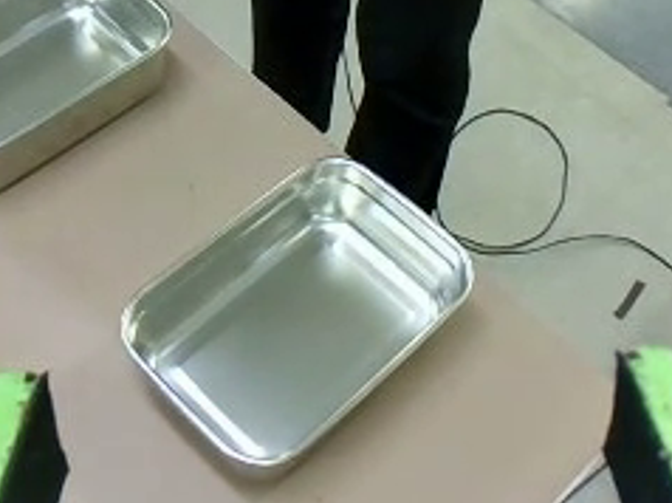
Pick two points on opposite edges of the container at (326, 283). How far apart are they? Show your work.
Physical size ≈ 18.5 cm
Edges: (180, 413), (408, 201)
Size in pixels = √((408 − 180)² + (413 − 201)²) = 311 px
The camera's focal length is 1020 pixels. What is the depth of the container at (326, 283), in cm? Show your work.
Distance = focal length × physical size ÷ size in pixels = 1020 × 18.5 ÷ 311 = 60.7 cm
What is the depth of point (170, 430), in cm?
55.9
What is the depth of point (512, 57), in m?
1.949
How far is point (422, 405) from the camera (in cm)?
57.8
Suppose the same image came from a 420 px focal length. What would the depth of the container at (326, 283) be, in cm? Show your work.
Distance = focal length × physical size ÷ size in pixels = 420 × 18.5 ÷ 311 = 25.0 cm
